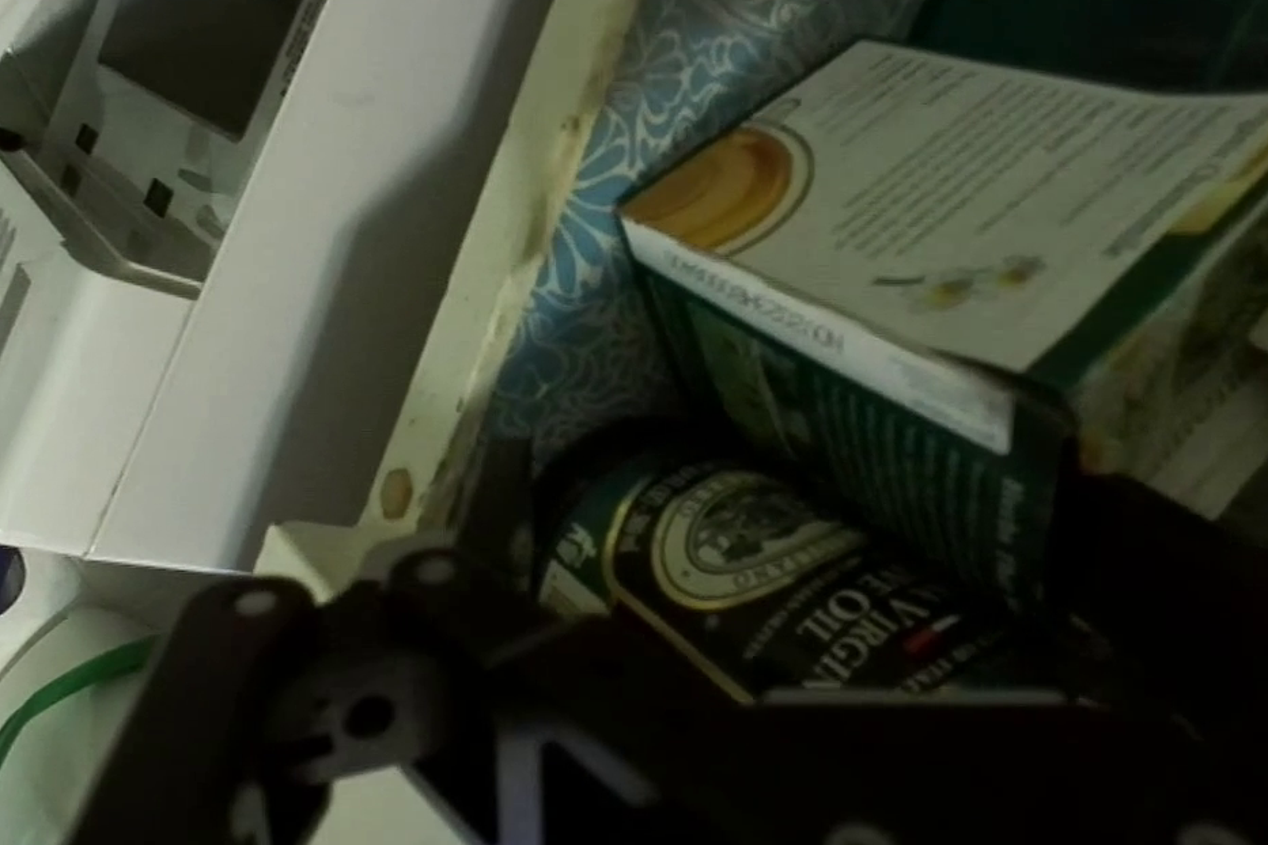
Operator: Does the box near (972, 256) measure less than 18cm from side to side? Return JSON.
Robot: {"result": true}
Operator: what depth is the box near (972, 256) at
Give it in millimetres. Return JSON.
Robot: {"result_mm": 160}
